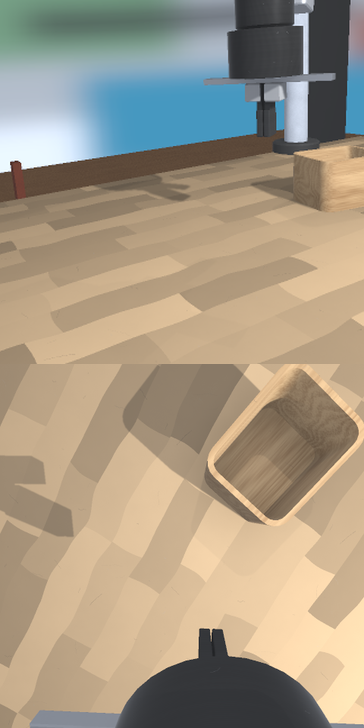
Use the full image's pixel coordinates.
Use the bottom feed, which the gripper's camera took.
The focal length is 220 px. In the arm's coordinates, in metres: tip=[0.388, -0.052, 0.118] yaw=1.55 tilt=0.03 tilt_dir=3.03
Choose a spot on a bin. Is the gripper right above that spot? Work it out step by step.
Bin: pixel (284, 446)
Going straight down, the gripper lands at: (204, 589)
Gap right in the picture: about 0.069 m
Gap up in the picture: about 0.137 m
Picture right, in the arm's axes = (cos(yaw), sin(yaw)) = (cos(1.55), sin(1.55)) = (0.021, 1.000)
Picture up, in the arm's axes = (-sin(yaw), cos(yaw)) = (-1.000, 0.021)
Move = gap right * picture right + gap up * picture up = 0.069 * (0.021, 1.000) + 0.137 * (-1.000, 0.021) = (-0.136, 0.072) m
New position = tip + move = (0.388, -0.052) + (-0.136, 0.072) = (0.252, 0.020) m
Distance to move = sqrt((-0.136)^2 + 0.072^2) = 0.154 m
Lined up (within 0.02 m)? 0.154 >= 0.02, so no
